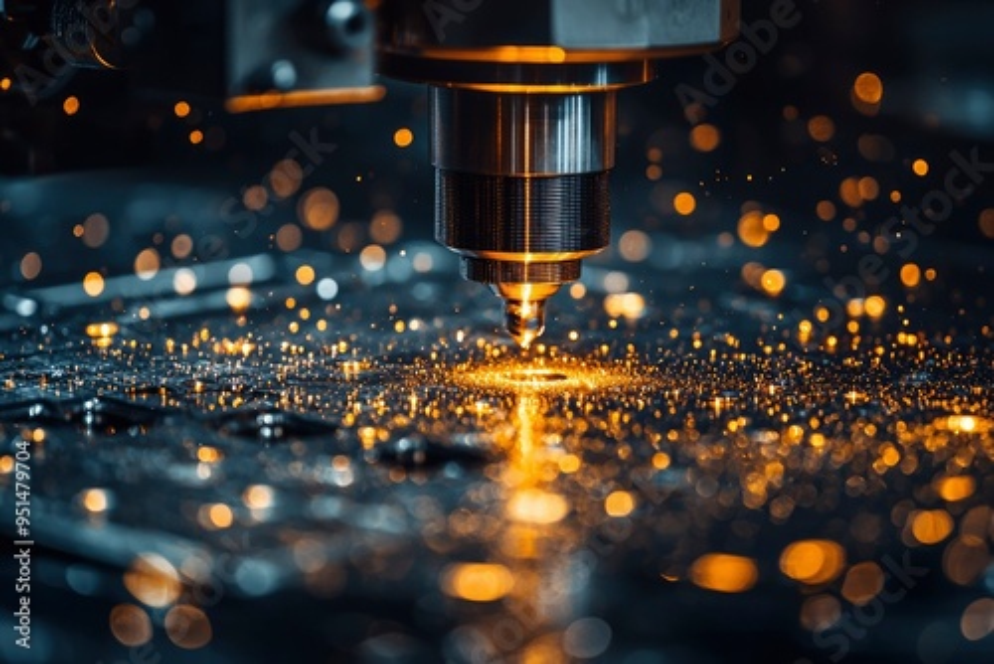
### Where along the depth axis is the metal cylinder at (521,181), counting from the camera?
745 mm

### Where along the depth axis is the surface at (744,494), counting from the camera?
699 mm

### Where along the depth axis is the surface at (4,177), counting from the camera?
900 mm

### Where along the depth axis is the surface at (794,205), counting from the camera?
977 mm

